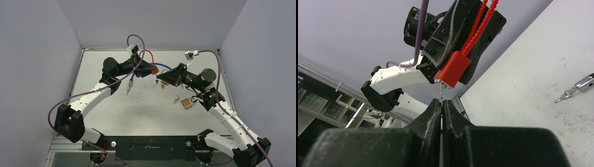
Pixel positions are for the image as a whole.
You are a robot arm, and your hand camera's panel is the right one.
> How far is the spot at pixel (x=465, y=110) from the spot at pixel (x=390, y=9)? Measure in cm.
57.6
> From the camera, how far is the spot at pixel (x=489, y=99)? Measure in cm.
67.5
> Compute the depth of the red lock at (x=452, y=70) in camera coordinates. Measure in cm.
13.6
> Estimate how far from the lens the spot at pixel (x=474, y=40) is. Measure in cm.
14.4
> Can you tell if the spot at pixel (x=585, y=94) is more than 27 centimetres away from the camera?
Yes
> If I'm looking through this camera, how far away is the spot at pixel (x=332, y=17)? Measure in cm.
61.8
